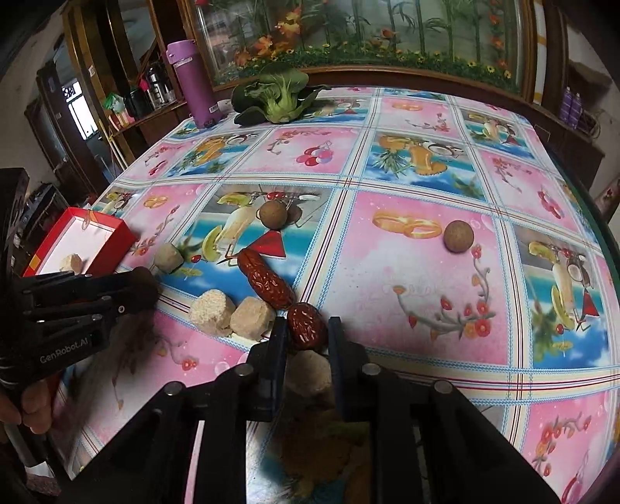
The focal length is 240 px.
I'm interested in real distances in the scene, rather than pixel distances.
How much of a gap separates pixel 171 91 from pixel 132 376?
1730 mm

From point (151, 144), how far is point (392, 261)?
5.866 feet

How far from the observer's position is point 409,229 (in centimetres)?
15.8

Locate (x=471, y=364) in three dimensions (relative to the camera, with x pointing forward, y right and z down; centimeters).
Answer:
(9.7, 8.8, 5.5)

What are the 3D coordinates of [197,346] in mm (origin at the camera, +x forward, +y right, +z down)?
(128, -67, 51)

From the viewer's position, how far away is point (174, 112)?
1.022 meters

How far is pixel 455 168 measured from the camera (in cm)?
19.9

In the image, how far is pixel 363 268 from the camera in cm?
14.5

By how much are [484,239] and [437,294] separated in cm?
6.8

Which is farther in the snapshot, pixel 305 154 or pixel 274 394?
pixel 305 154

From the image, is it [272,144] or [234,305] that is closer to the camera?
[234,305]

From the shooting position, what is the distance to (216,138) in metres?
0.337

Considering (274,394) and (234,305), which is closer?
(274,394)

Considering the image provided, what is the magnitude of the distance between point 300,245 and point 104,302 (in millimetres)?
137

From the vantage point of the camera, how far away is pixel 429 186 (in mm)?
184

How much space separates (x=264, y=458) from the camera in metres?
0.086

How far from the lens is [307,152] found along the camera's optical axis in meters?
0.246

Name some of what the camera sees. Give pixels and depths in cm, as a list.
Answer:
- red date (306,326): 11.3 cm
